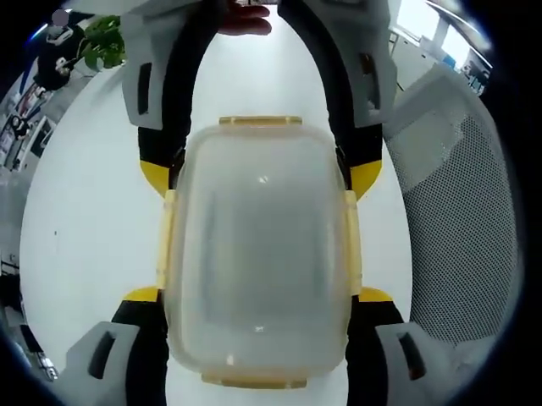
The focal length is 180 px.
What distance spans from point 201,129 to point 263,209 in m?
0.15

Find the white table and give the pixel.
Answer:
(93, 220)

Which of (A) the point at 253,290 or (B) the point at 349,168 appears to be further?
(A) the point at 253,290

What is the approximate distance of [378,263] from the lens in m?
0.16

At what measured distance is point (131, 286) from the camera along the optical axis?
0.495ft

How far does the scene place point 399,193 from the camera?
18.5 centimetres

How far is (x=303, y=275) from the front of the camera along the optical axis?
0.447 ft

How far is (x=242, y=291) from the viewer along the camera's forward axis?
0.13m

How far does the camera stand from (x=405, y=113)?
0.17 meters

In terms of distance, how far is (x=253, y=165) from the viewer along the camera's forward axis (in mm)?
164

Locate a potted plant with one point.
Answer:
[107,46]

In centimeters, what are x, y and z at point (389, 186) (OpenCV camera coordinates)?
(15.9, -2.4, 18.8)

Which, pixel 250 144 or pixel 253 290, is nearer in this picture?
pixel 253 290

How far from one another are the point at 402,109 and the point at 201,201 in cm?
29.4

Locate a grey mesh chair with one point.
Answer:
(456, 211)

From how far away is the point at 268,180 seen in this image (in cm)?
16.0

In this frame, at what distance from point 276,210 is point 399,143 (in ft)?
0.73

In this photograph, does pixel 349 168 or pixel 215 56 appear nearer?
pixel 349 168

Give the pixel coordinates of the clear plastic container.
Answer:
(257, 254)

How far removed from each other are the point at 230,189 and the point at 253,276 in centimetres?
7.7

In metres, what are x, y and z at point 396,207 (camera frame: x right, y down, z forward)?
(0.162, 0.003, 0.178)
